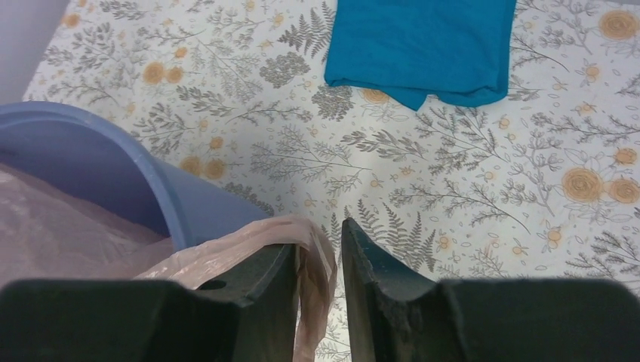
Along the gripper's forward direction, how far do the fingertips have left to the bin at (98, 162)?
The fingertips would draw even with the bin at (98, 162) after a forward move of 7.6 cm.

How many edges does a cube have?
Twelve edges.

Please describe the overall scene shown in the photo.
A blue-grey round container with a pale pink, translucent plastic bag stands at the left on a light surface with a botanical pattern. A folded teal cloth lies near the top of the view. The dark fingers of a gripper are visible along the bottom edge, with part of the pinkish plastic beside them.

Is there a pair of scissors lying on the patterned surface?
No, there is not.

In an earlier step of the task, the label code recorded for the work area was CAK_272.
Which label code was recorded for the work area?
CAK_272

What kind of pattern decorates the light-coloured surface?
A botanical pattern of leaves, sprigs and round flowers.

